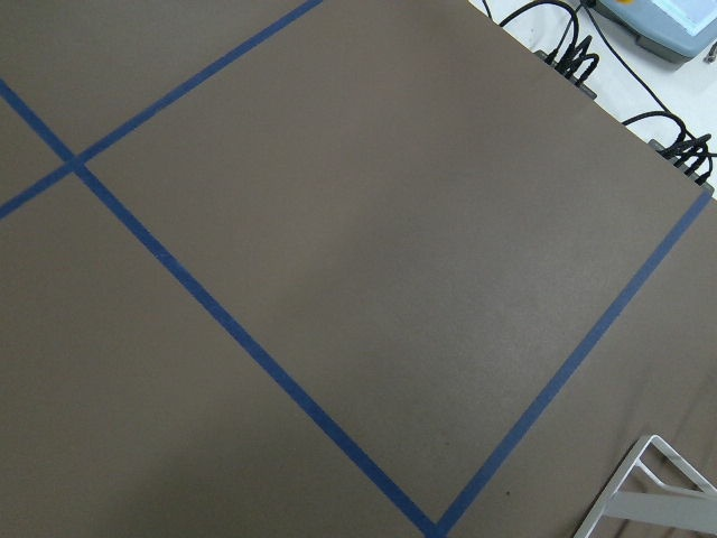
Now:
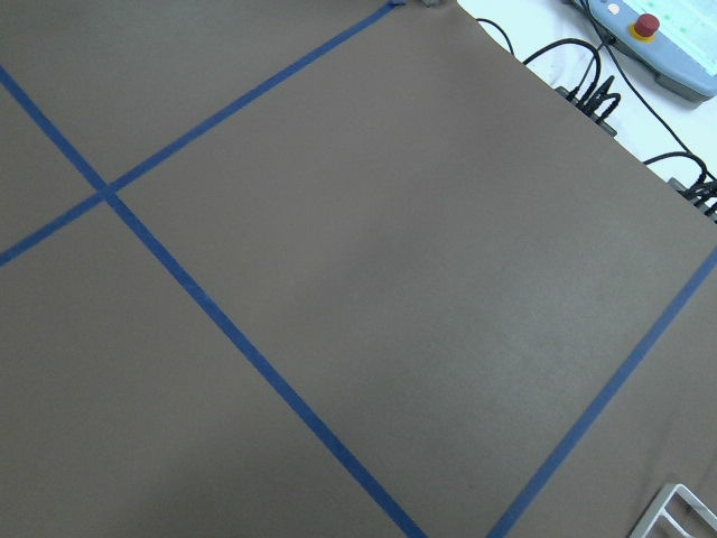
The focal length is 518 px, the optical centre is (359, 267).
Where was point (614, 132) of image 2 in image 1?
[594, 95]
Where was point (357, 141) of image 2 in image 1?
[330, 106]
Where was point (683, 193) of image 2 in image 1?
[662, 153]
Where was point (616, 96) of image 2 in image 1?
[594, 57]
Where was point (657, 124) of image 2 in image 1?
[635, 85]
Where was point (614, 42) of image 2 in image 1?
[594, 4]
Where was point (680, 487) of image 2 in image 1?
[655, 437]
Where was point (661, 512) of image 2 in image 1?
[636, 463]
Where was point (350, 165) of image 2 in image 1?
[323, 130]
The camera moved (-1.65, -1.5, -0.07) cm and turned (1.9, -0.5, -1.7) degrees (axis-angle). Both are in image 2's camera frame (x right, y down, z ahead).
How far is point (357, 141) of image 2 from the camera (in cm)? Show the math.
Match in image 1: (330, 106)
Lens distortion: small
With the camera's turn undone = (330, 106) rotated by (-1.9, 0.5, 1.7) degrees = (339, 124)
Parallax in x = 339 - 357 = -18 px
Pixels from centre = 339 - 359 = -20 px
Depth = (focal length * move right - pixels from centre * move ahead) / parallax = (518 * (-1.65) - (-20) * (-0.07)) / (-18) = (-854.7 - 1.4) / (-18) = -856.1 / (-18) = 47.6 cm
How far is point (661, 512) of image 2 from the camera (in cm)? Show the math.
Match in image 1: (636, 463)
Lens distortion: small
With the camera's turn undone = (636, 463) rotated by (-1.9, 0.5, 1.7) degrees = (639, 492)
Parallax in x = 639 - 661 = -22 px
Pixels from centre = 639 - 359 = 280 px
Depth = (focal length * move right - pixels from centre * move ahead) / parallax = (518 * (-1.65) - 280 * (-0.07)) / (-22) = (-854.7 - (-19.6)) / (-22) = -835.1 / (-22) = 38.0 cm
